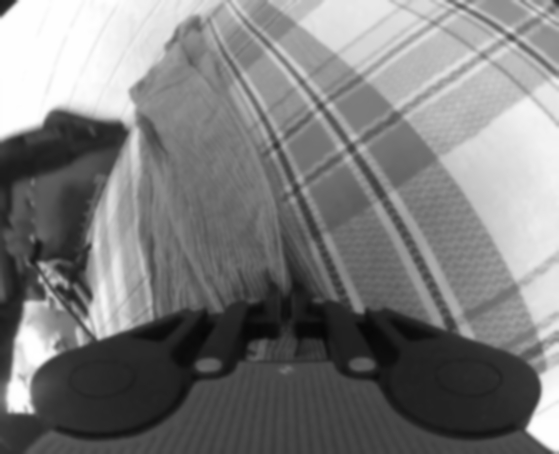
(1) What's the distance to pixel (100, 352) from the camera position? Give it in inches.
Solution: 2.1 in.
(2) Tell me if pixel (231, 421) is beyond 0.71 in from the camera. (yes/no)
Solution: Yes.
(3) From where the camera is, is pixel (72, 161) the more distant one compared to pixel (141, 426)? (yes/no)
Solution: Yes.
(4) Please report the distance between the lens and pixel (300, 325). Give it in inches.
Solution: 3.6 in.
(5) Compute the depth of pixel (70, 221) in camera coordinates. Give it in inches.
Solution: 27.3 in.
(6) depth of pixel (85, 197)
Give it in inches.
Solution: 24.8 in.
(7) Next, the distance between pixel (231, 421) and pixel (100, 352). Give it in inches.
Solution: 1.6 in.
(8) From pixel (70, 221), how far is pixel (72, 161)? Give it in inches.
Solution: 12.3 in.
